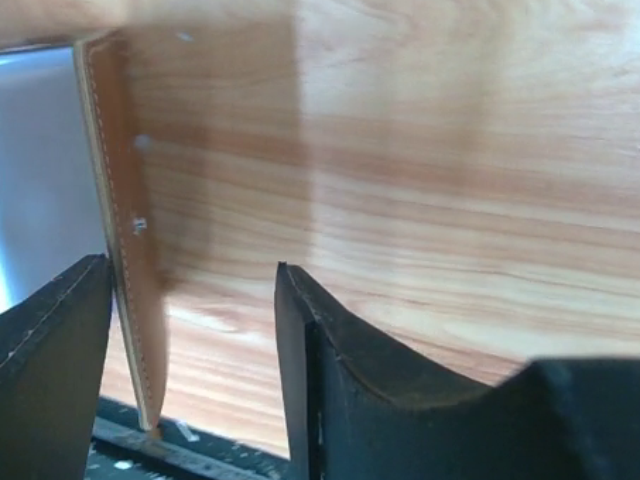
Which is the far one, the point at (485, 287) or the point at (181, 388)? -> the point at (181, 388)
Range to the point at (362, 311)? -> 213 mm
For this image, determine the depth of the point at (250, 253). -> 216 mm
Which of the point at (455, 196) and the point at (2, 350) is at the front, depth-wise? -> the point at (2, 350)
